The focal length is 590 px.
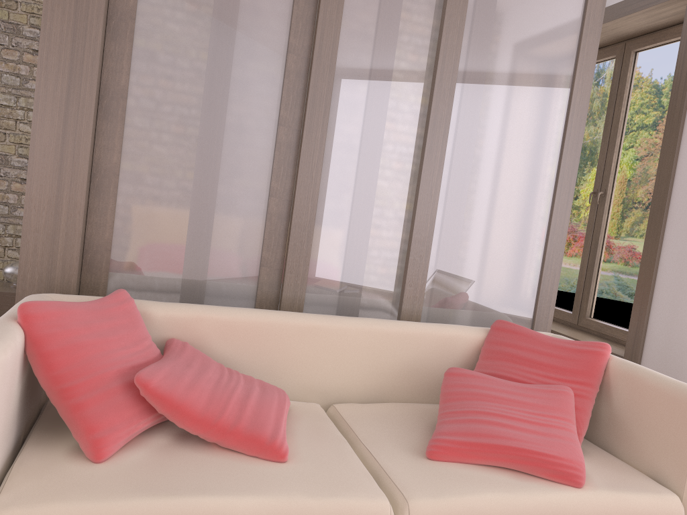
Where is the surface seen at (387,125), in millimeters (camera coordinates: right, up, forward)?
(192, 578, 2597)

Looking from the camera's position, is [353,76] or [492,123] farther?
[492,123]

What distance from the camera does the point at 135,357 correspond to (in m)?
1.84

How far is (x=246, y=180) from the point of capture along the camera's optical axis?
2.49m

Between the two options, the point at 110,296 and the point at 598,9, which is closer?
the point at 110,296

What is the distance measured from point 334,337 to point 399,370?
0.32 meters

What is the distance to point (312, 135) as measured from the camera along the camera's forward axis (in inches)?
98.2

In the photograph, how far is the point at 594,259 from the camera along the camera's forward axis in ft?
15.2

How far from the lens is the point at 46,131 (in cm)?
215

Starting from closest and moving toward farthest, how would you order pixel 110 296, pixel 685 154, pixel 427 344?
pixel 110 296 < pixel 427 344 < pixel 685 154

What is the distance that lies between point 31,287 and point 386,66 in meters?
1.67

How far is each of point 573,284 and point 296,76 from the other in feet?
10.8

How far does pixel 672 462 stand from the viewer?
1961mm

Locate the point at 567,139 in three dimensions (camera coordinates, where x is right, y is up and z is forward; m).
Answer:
(1.06, 0.56, 2.80)

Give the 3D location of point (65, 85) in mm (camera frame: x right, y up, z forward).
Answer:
(-1003, 621, 2146)

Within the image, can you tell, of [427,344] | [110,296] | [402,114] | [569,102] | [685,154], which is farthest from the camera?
[685,154]

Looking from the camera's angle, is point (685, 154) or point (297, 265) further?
point (685, 154)

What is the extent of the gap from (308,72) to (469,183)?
2.83ft

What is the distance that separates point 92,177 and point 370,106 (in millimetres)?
1172

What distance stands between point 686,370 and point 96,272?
3163 mm

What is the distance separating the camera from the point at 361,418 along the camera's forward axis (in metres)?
2.18

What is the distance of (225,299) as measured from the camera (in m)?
2.53

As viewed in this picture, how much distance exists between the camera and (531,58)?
8.88ft
